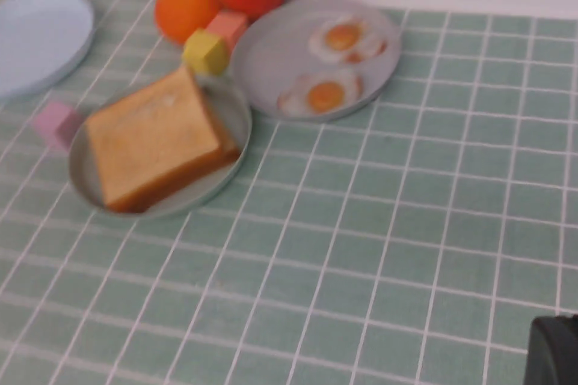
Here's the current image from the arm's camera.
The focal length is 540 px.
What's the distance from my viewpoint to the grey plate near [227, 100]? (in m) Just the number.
0.586
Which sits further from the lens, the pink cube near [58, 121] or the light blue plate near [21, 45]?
light blue plate
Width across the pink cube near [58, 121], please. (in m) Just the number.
0.042
